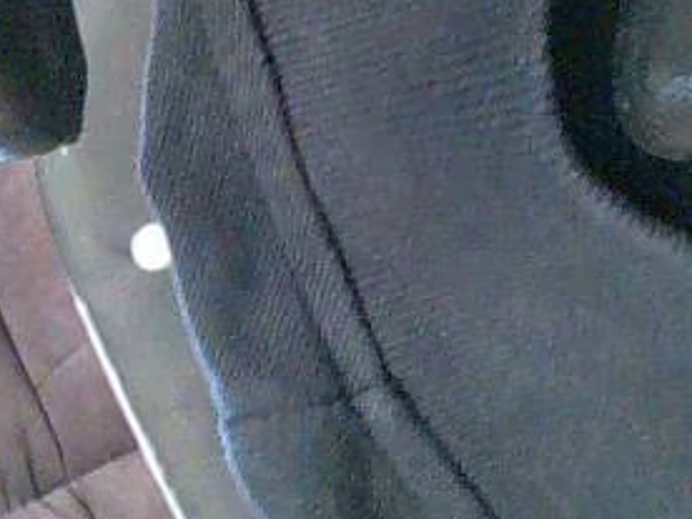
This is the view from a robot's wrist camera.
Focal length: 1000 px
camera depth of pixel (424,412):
14.1 cm
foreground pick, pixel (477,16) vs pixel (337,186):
pixel (477,16)
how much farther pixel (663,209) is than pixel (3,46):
2.6 cm
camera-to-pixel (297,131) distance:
12.7 cm
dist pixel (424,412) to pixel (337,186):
3.5 cm
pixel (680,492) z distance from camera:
12.9 cm
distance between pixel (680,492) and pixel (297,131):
6.6 cm
